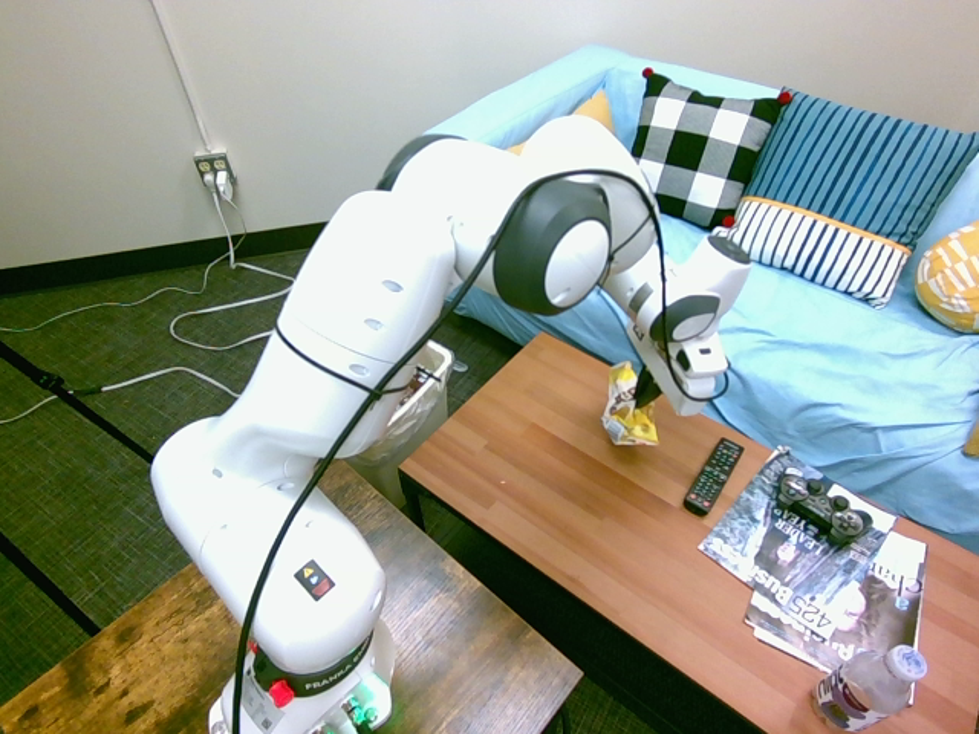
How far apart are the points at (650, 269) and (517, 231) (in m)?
0.414
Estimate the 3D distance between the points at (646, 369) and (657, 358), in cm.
4.7
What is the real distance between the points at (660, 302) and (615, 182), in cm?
28.8
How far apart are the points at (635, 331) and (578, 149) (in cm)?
54.9
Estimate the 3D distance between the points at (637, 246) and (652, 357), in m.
0.418
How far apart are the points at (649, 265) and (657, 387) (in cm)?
25.5
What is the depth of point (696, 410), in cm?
90.5
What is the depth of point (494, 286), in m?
0.453
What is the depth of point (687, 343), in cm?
86.7
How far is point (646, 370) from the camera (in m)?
0.997
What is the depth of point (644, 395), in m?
1.008
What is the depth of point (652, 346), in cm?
96.3
